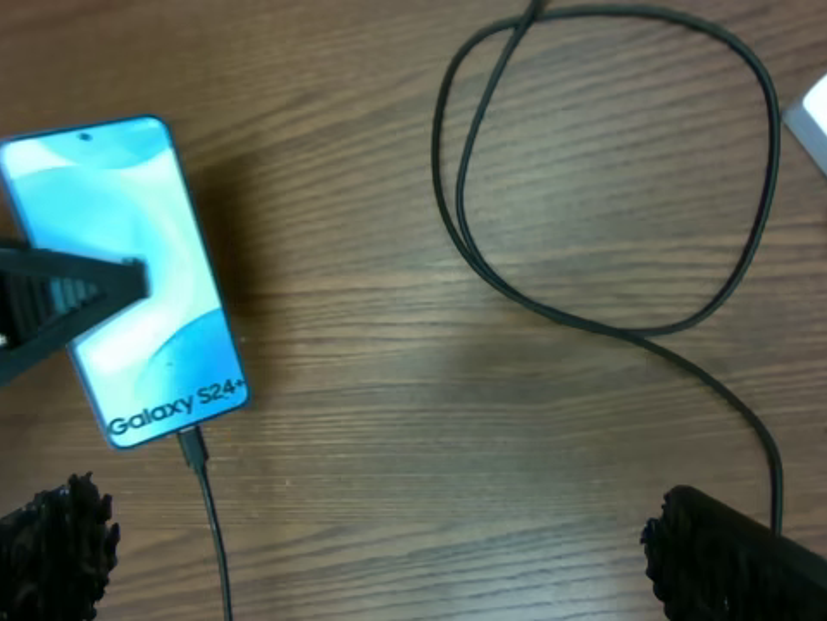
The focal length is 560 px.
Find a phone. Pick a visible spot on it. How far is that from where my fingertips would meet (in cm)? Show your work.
Where the fingertips would meet: pixel (389, 513), depth ≈ 9.5 cm
Phone: pixel (92, 178), depth ≈ 26.3 cm
Forward = object depth - fingertip depth = 26.3 - 9.5 = 16.8 cm
Right of the fingertips ≈ -14.1 cm
Down from the fingertips ≈ -9.6 cm
Total distance = sqrt(forward^2 + right^2 + down^2) = sqrt(16.8^2 + (-14.1)^2 + (-9.6)^2) = 23.9 cm
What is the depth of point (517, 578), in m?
0.345
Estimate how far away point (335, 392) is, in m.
0.363
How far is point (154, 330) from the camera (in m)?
0.281
